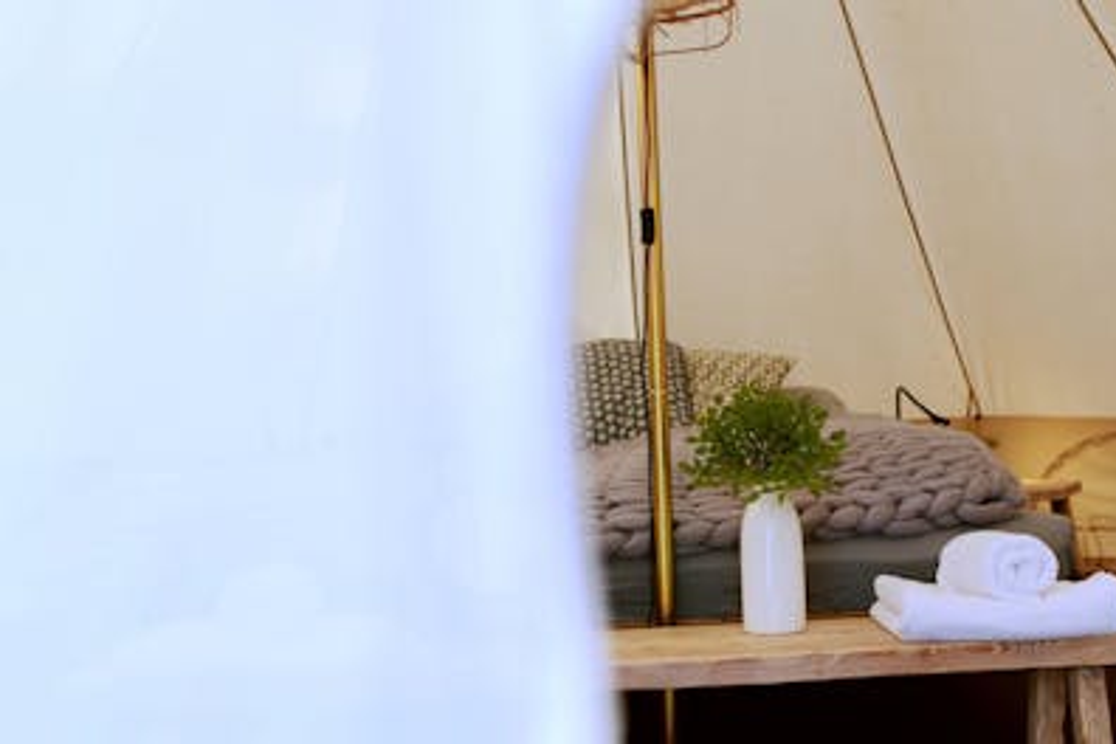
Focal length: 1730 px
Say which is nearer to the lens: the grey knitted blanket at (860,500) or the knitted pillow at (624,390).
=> The grey knitted blanket.
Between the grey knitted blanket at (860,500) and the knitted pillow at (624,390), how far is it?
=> Approximately 4.3 ft.
